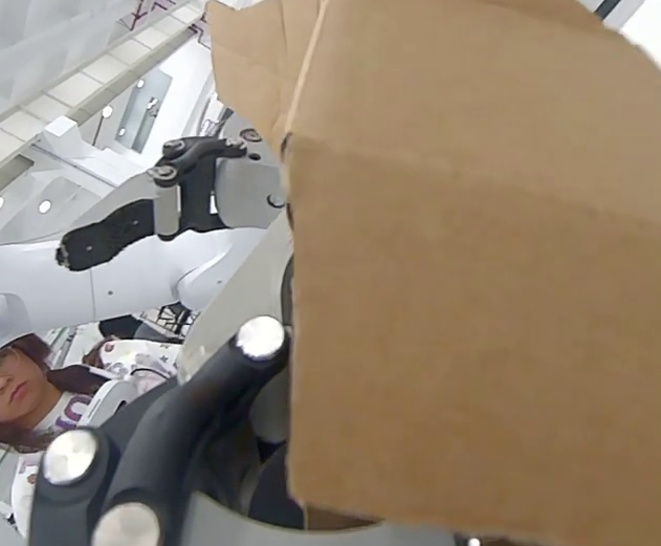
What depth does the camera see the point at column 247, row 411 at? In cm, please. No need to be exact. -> The depth is 8 centimeters.
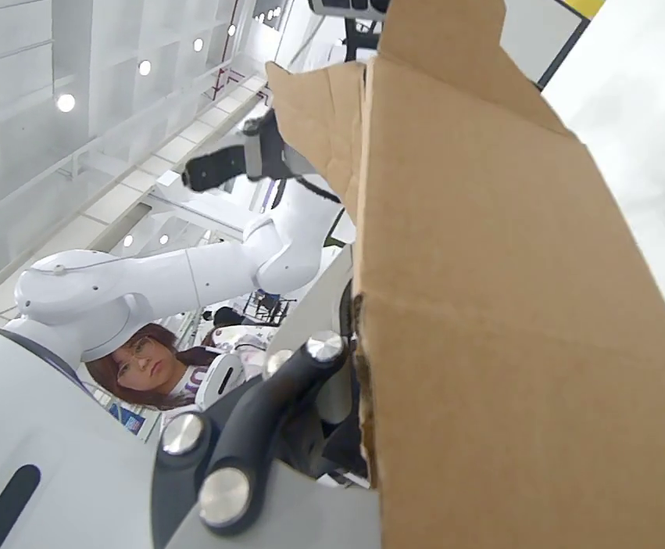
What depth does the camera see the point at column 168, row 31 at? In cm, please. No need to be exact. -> The depth is 525 centimeters.
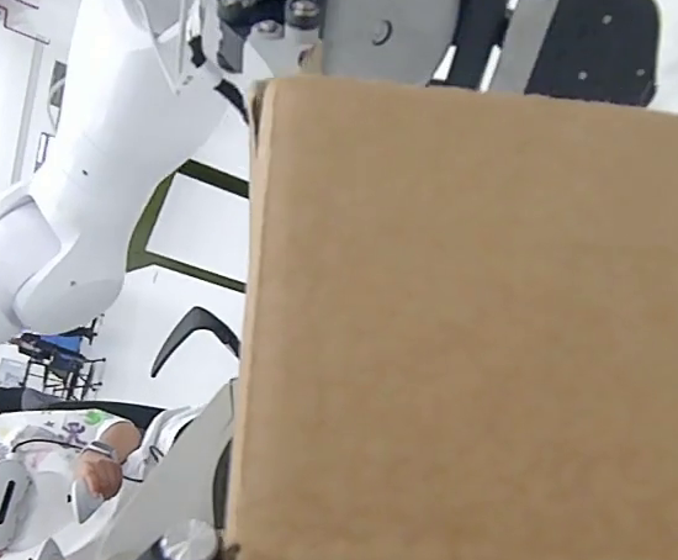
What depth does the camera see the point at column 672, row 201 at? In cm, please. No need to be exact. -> The depth is 10 centimeters.
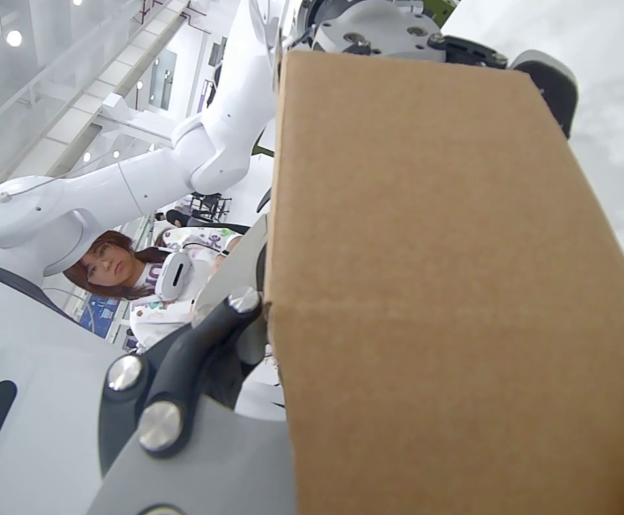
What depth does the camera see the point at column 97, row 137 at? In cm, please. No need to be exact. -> The depth is 506 centimeters.
